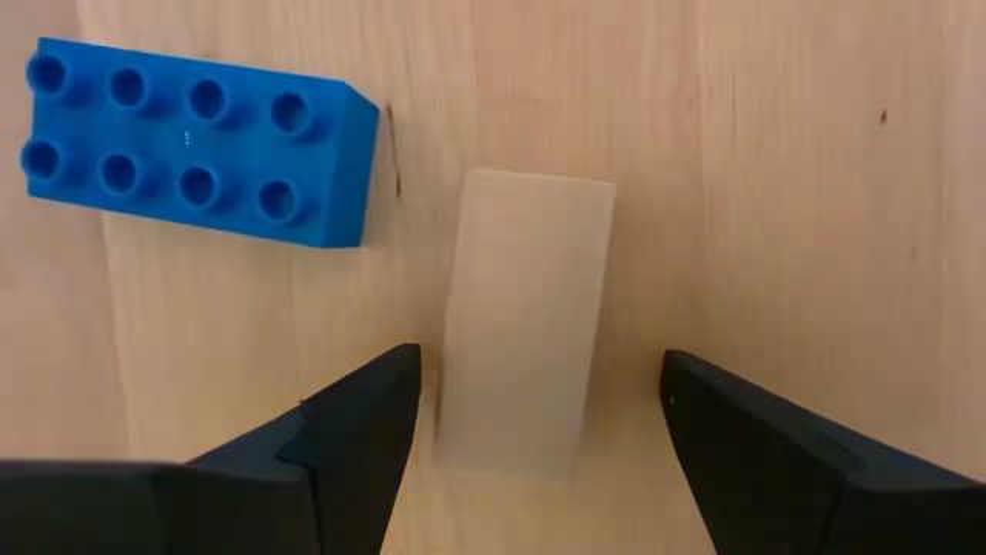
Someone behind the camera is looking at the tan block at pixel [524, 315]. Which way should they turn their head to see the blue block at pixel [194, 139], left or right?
left

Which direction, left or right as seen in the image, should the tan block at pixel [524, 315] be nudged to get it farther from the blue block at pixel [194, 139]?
right

